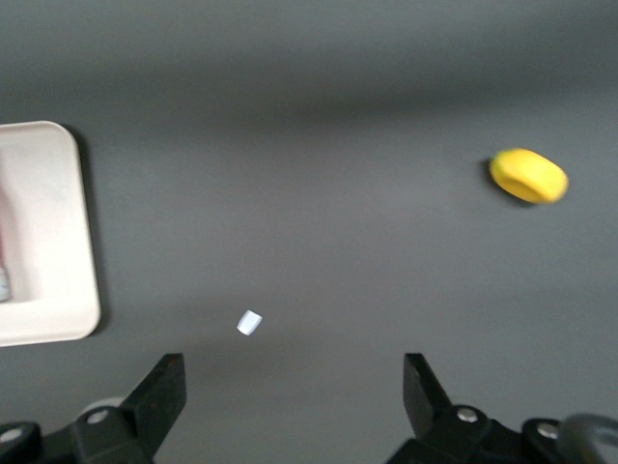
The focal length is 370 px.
20 cm — is the surface at (x=253, y=221) closer than that to the camera? Yes or no?
no
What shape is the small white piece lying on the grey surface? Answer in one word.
Rectangular
How far is the tray at (x=48, y=232) from me, looking through this camera, in cm? Tell me briefly.
45.8 cm or so.
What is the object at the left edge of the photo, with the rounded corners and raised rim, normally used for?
It is a tray, normally used for holding or carrying things.
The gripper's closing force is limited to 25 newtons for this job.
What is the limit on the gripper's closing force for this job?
The gripper's closing force is limited to 25 newtons.
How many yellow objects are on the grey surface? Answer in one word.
One
